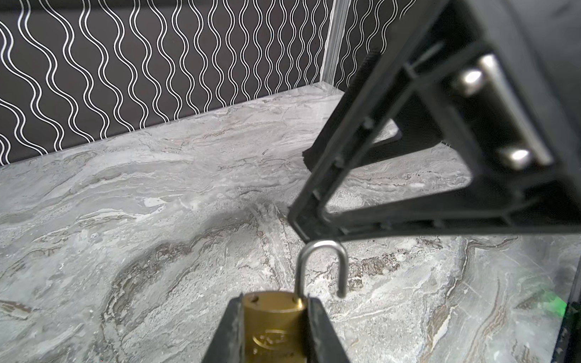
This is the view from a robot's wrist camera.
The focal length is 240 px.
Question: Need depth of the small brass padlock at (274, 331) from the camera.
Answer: It's about 7.6 centimetres away.

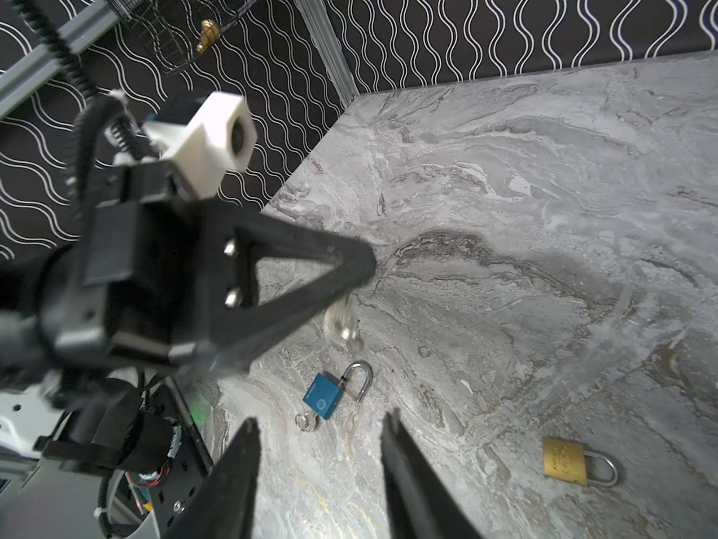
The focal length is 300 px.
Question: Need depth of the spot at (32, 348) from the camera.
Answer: It's about 9.7 centimetres away.

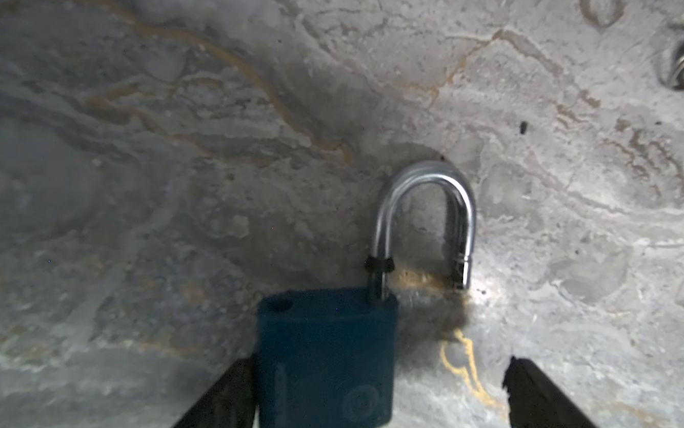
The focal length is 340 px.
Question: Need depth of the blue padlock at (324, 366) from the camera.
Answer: It's about 9.3 centimetres away.

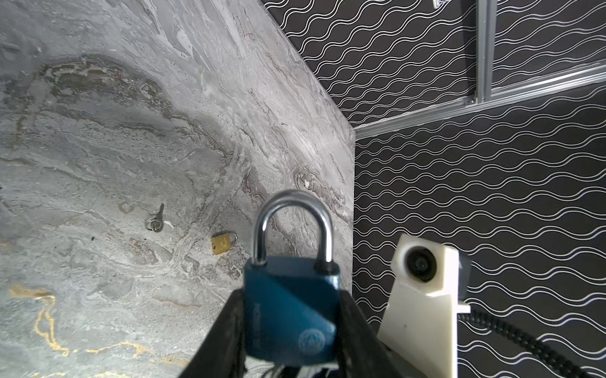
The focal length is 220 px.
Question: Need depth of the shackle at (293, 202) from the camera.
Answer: It's about 8.3 centimetres away.

